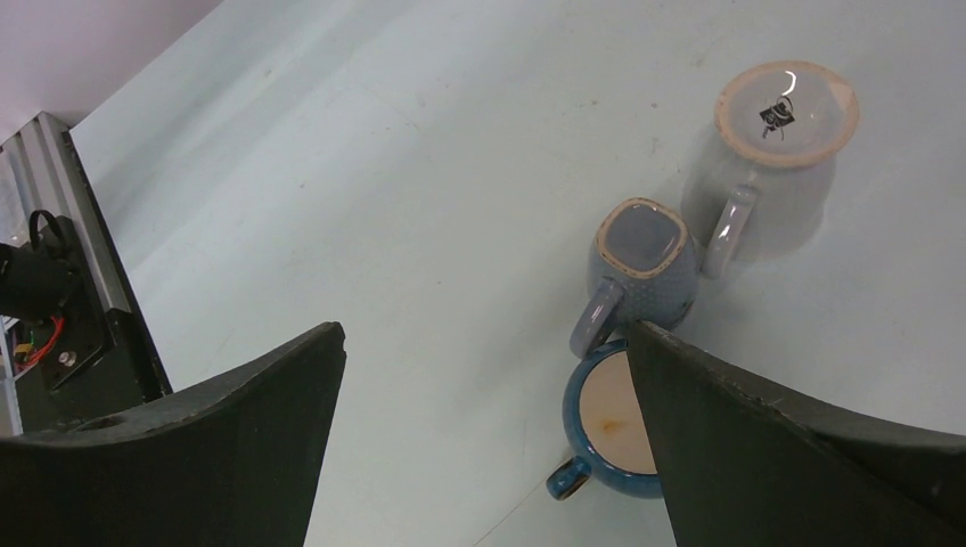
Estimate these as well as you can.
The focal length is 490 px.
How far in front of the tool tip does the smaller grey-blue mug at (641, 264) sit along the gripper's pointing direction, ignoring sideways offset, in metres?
Roughly 0.081 metres ahead of the tips.
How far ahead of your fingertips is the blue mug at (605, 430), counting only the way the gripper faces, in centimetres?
Estimated 1.6 centimetres.
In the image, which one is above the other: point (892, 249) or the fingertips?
In the image, point (892, 249) is above the fingertips.
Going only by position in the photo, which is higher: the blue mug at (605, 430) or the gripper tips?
The gripper tips are higher in the photo.
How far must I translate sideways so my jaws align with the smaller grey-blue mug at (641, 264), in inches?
Just about 3.1 inches right.
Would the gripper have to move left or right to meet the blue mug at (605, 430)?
The blue mug at (605, 430)? right.
